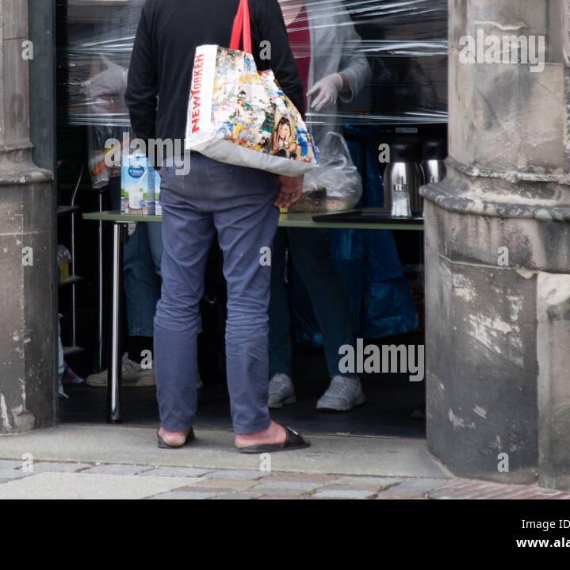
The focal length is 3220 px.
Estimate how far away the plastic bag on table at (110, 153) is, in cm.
1372.7
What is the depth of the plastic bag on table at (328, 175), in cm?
1315.6
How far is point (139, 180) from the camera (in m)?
13.27
